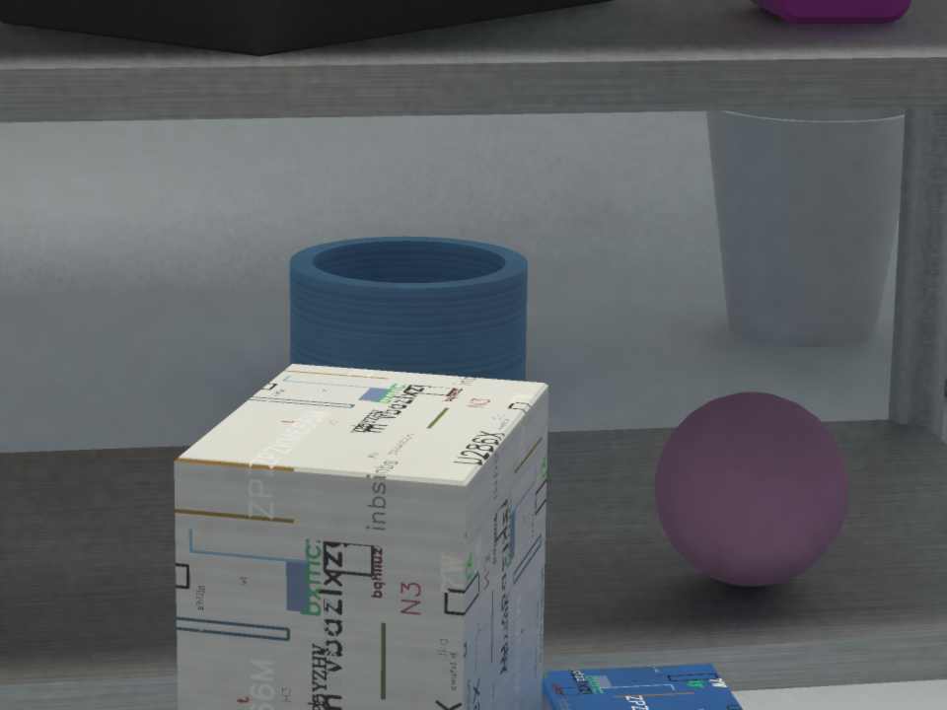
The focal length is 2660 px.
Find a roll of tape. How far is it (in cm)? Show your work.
Location: (410, 314)
Edges: (290, 296), (526, 312)
Apparent span = √((526 − 290)² + (312 − 296)²) = 237 px
True span ≈ 9.1 cm
Distance from the camera = focal length × true span ÷ apparent span = 2660 × 9.1 ÷ 237 = 102.1 cm
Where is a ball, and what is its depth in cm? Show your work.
Location: (752, 489)
Edges: (708, 402), (795, 575)
Apparent span = √((795 − 708)² + (575 − 402)²) = 194 px
True span ≈ 5.6 cm
Distance from the camera = focal length × true span ÷ apparent span = 2660 × 5.6 ÷ 194 = 76.8 cm
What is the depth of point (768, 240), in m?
1.097
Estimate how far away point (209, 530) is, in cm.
54.7
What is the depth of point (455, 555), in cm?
53.6
